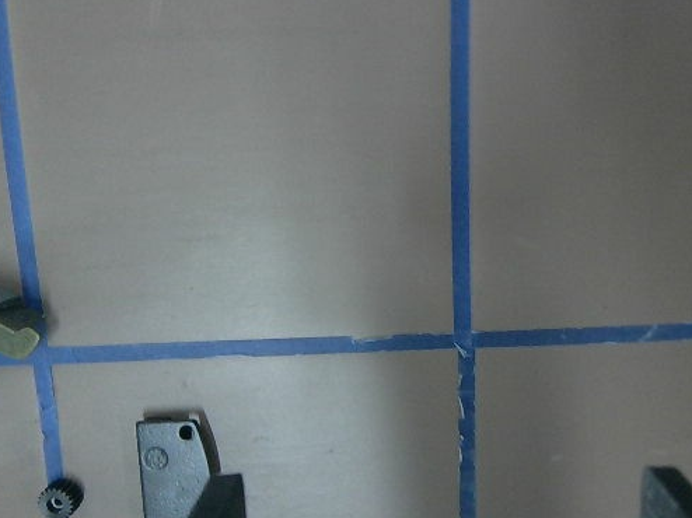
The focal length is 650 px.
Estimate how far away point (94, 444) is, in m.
0.377
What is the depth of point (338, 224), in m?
0.356
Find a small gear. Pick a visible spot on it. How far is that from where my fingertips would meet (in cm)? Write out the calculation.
Where the fingertips would meet: at (437, 486), depth ≈ 16.0 cm
Small gear: at (62, 499), depth ≈ 37.2 cm
Ahead = object depth - fingertip depth = 37.2 - 16.0 = 21.2 cm
Right of the fingertips ≈ -19.9 cm
Down from the fingertips ≈ 8.4 cm
Total distance = √(ahead² + right² + down²) = √(21.2² + (-19.9)² + 8.4²) = 30.3 cm
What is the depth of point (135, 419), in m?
0.374
